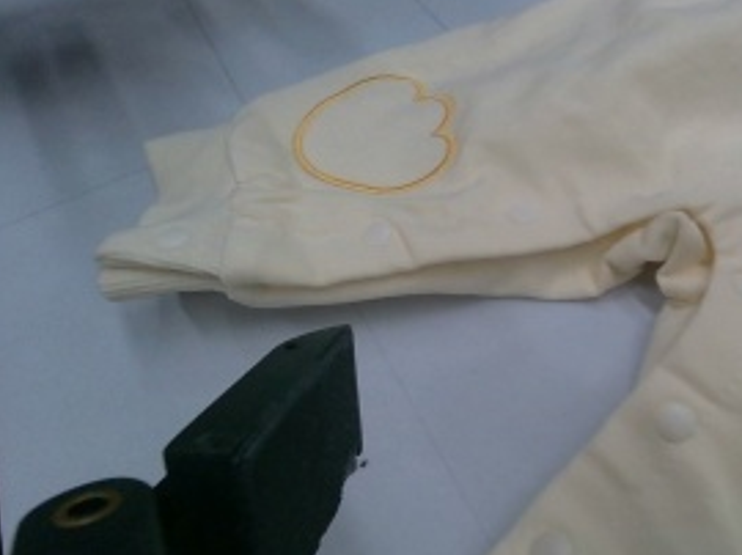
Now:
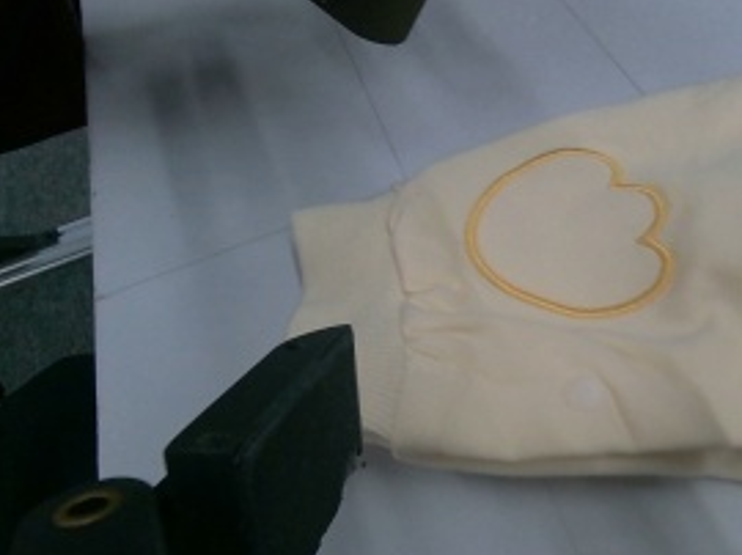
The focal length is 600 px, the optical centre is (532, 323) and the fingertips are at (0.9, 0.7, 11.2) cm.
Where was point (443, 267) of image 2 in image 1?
[270, 163]
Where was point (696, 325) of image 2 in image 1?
[470, 182]
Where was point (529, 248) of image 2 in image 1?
[345, 149]
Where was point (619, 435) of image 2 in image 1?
[403, 258]
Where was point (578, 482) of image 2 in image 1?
[383, 307]
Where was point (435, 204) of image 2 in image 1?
[264, 121]
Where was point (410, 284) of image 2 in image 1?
[240, 176]
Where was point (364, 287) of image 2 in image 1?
[205, 185]
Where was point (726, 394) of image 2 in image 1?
[488, 224]
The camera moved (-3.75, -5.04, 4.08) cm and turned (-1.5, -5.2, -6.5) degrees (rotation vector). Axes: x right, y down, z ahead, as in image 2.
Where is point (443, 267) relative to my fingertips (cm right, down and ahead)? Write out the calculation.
Match in image 1: (270, 163)
Lens distortion: small
Without the rotation = (270, 163) rotated by (1.5, 5.2, 6.5) degrees = (351, 127)
Parallax in y = 127 - 267 = -140 px
Pixels from centre = 127 - 323 = -196 px
Depth = (focal length * move down - pixels from centre * move ahead) / parallax = (600 * (-5.04) - (-196) * 4.08) / (-140) = (-3024 - (-799.68)) / (-140) = -2224.32 / (-140) = 15.9 cm
Right of the camera = (x - centre x) * depth / focal length = (443 - 532) * 15.9 / 600 = -2.4 cm
Down from the camera = (y - centre y) * depth / focal length = (267 - 323) * 15.9 / 600 = -1.5 cm
Offset = (right, down, depth) - fingertips = (-2.4, -1.5, 15.9) - (0.9, 0.7, 11.2) = (-3.3, -2.2, 4.7) cm
Between the fingers? no
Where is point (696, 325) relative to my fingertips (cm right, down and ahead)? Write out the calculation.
Match in image 1: (470, 182)
Lens distortion: small
Without the rotation = (470, 182) rotated by (1.5, 5.2, 6.5) degrees = (542, 163)
Parallax in y = 163 - 325 = -162 px
Pixels from centre = 163 - 323 = -160 px
Depth = (focal length * move down - pixels from centre * move ahead) / parallax = (600 * (-5.04) - (-160) * 4.08) / (-162) = (-3024 - (-652.8)) / (-162) = -2371.2 / (-162) = 14.6 cm
Right of the camera = (x - centre x) * depth / focal length = (696 - 532) * 14.6 / 600 = 4.0 cm
Down from the camera = (y - centre y) * depth / focal length = (325 - 323) * 14.6 / 600 = 0.0 cm
Offset = (right, down, depth) - fingertips = (4.0, 0.0, 14.6) - (0.9, 0.7, 11.2) = (3.1, -0.7, 3.4) cm
Between the fingers? no
